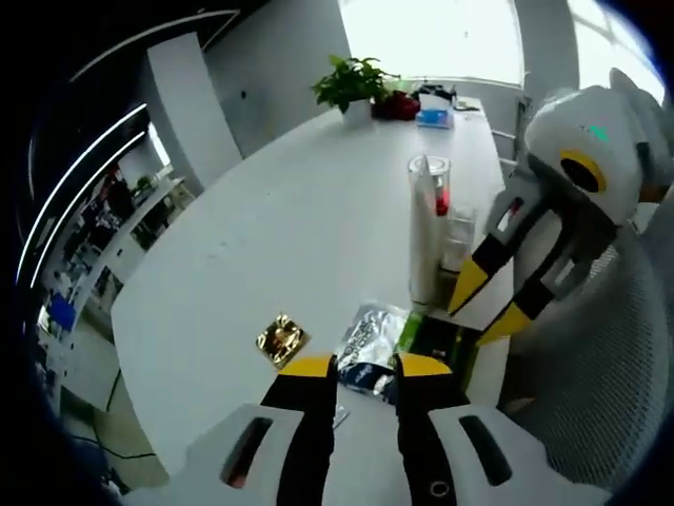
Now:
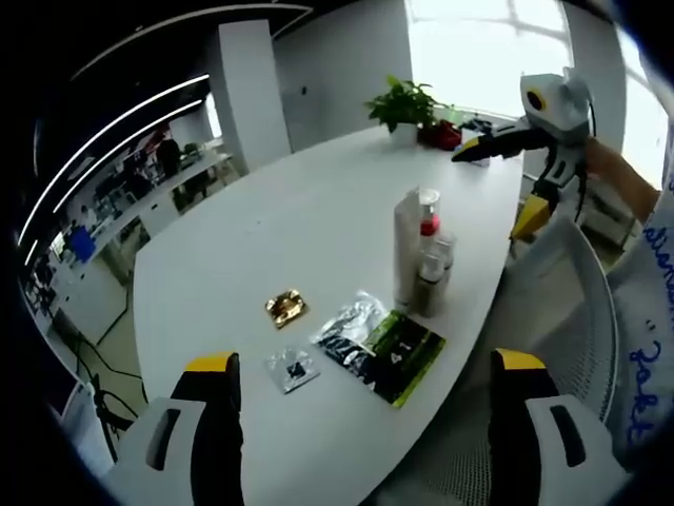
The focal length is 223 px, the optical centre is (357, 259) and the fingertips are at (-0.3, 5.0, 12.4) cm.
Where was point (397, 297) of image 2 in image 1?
[416, 297]
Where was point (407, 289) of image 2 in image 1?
[428, 285]
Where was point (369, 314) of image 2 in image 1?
[384, 325]
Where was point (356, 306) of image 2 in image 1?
[366, 318]
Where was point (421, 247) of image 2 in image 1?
[442, 230]
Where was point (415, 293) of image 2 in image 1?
[437, 288]
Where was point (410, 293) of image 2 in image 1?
[431, 289]
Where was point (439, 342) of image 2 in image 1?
[476, 336]
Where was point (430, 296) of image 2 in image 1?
[454, 288]
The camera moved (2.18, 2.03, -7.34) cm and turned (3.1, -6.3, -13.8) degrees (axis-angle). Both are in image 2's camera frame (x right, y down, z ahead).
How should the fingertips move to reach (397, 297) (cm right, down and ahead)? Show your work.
Same point in image 1: (416, 297)
Lens distortion: small
With the camera's turn undone = (416, 297) rotated by (-3.1, 6.3, 13.8) degrees = (431, 328)
Shift in x = 431 - 397 = 34 px
Pixels from centre = 431 - 357 = 74 px
Depth = (focal length * move right - pixels from centre * move ahead) / shift = (223 * 2.18 - 74 * (-7.34)) / 34 = (486.14 - (-543.16)) / 34 = 1029.3 / 34 = 30.3 cm
Right of the camera: about 5.5 cm
Down from the camera: about 5.3 cm
From the fingertips = (right, down, depth) - fingertips = (5.5, 5.3, 30.3) - (-0.3, 5.0, 12.4) = (5.8, 0.3, 17.9) cm
Would closing now pinch that exact spot? no
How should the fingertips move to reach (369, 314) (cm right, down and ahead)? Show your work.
Same point in image 1: (384, 325)
Lens distortion: small
With the camera's turn undone = (384, 325) rotated by (-3.1, 6.3, 13.8) degrees = (391, 347)
Shift in y = 347 - 314 = 33 px
Pixels from centre = 347 - 259 = 88 px
Depth = (focal length * move down - pixels from centre * move ahead) / shift = (223 * 2.03 - 88 * (-7.34)) / 33 = (452.69 - (-645.92)) / 33 = 1098.61 / 33 = 33.3 cm
Right of the camera: about 1.8 cm
Down from the camera: about 8.4 cm
From the fingertips = (right, down, depth) - fingertips = (1.8, 8.4, 33.3) - (-0.3, 5.0, 12.4) = (2.1, 3.4, 20.9) cm
Would closing now pinch that exact spot? no
